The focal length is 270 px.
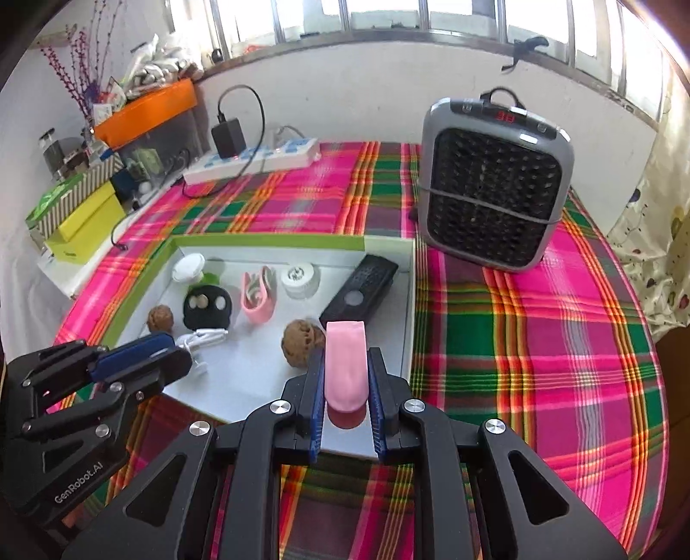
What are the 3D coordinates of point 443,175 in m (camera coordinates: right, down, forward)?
(0.072, -0.081, 0.168)

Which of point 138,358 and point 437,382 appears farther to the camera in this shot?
point 437,382

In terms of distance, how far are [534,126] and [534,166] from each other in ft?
0.094

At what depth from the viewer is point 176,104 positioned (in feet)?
1.225

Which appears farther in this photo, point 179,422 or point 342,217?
point 342,217

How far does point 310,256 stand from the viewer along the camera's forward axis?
21.9cm

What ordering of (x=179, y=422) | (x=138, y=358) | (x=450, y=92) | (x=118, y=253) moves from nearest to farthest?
(x=138, y=358)
(x=179, y=422)
(x=118, y=253)
(x=450, y=92)

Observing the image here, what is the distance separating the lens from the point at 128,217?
15.16 inches

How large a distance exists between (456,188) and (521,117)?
0.245ft

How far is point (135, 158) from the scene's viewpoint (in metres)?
0.405

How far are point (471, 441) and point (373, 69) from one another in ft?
1.708

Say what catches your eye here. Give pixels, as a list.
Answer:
- cable [202,340]

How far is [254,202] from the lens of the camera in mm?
319

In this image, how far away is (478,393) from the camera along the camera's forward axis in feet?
0.474

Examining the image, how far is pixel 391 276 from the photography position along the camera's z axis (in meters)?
0.185

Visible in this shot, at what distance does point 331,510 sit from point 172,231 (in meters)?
0.368

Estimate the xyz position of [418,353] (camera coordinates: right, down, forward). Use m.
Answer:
(0.051, 0.043, 0.170)

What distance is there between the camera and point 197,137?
49.8 centimetres
